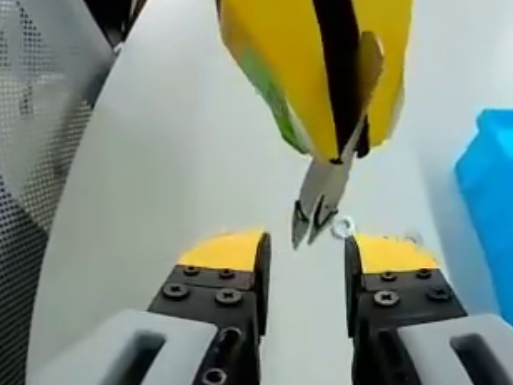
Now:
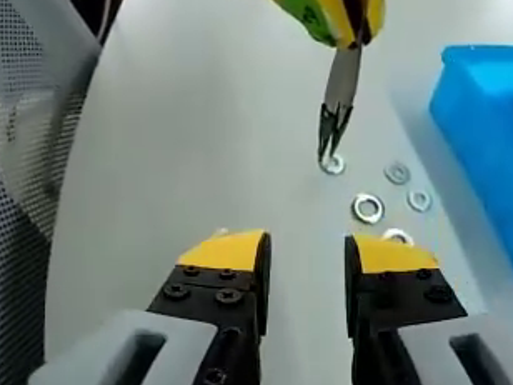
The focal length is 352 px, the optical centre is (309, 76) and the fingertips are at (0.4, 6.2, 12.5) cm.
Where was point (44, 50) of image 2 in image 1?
[52, 56]
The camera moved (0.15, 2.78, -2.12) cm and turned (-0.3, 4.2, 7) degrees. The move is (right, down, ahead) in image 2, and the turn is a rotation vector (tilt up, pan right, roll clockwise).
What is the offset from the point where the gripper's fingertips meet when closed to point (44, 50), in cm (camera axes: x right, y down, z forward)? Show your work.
Same point in image 1: (52, 56)
Lens distortion: too large to triangulate
Depth by eye ≈ 21.0 cm
Right of the camera ≈ -20.0 cm
Down from the camera ≈ -1.9 cm
From the fingertips = (right, down, depth) - fingertips = (-20.0, -1.9, 21.0) - (0.4, 6.2, 12.5) = (-20.4, -8.1, 8.5) cm
Between the fingers? no
